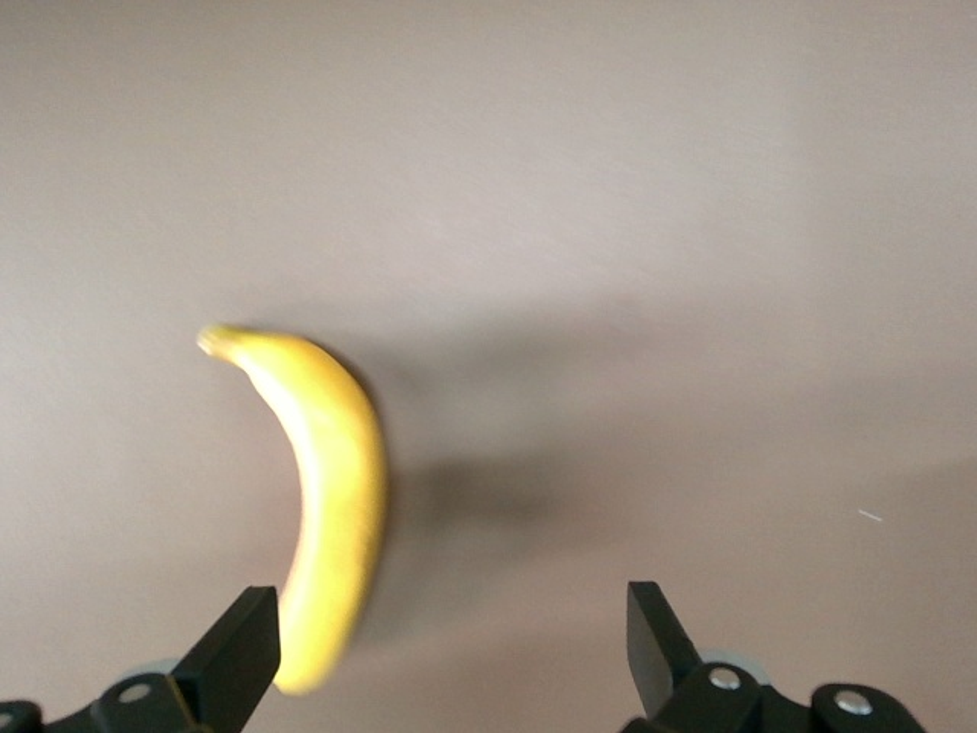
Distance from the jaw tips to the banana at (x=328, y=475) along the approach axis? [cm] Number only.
11.2
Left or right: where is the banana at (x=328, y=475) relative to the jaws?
left
